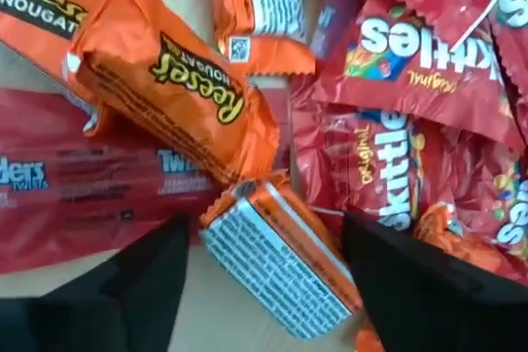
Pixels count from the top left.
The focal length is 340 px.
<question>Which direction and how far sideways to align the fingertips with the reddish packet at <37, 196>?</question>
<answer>Left by 6.5 cm</answer>
